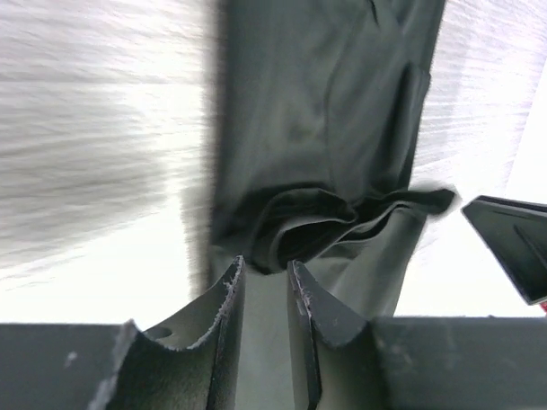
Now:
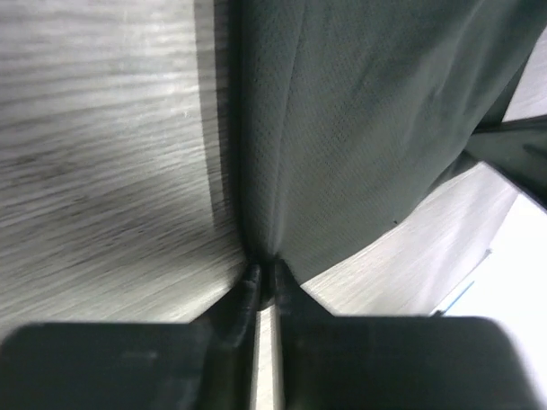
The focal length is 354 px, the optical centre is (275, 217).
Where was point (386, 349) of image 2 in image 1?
on the gripper
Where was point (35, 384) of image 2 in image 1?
on the gripper
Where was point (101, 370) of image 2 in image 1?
on the gripper
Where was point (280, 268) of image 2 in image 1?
on the gripper
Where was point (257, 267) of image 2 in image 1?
on the gripper
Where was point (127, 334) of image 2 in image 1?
on the gripper
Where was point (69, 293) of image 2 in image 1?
out of view
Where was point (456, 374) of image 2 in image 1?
on the gripper
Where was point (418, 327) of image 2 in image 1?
on the gripper
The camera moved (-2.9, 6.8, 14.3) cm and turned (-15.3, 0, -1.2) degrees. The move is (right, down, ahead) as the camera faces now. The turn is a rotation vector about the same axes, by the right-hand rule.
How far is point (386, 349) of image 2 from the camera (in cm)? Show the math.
Match in image 1: it moves with the camera, so can't triangulate
Depth ≈ 3.2 cm
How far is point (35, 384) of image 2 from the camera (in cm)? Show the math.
Match in image 1: it moves with the camera, so can't triangulate
Depth ≈ 3.0 cm
